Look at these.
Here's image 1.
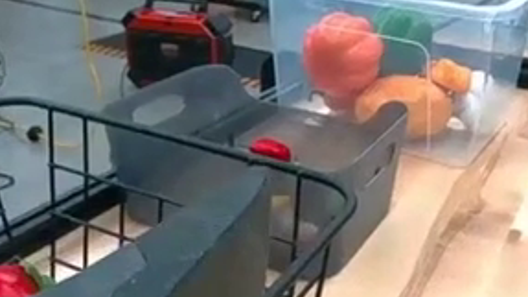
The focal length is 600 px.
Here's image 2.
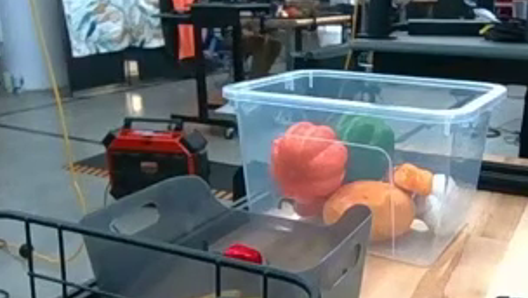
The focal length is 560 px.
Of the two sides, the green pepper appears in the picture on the right.
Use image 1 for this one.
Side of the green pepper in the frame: right.
